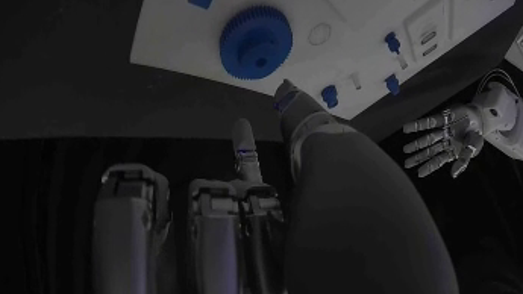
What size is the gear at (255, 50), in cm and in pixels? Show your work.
Real size ≈ 5.3 cm
Endpoints: (255, 6), (255, 79)
Apparent size = 79 - 6 = 73 px
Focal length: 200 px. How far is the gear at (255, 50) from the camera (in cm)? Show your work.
Depth = focal length · real size / apparent size = 200 · 5.3 / 73 = 14.5 cm
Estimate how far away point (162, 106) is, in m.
0.188
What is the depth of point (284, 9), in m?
0.143
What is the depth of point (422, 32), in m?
0.205
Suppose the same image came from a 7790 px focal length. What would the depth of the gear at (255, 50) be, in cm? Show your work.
Depth = focal length · real size / apparent size = 7790 · 5.3 / 73 = 565.6 cm
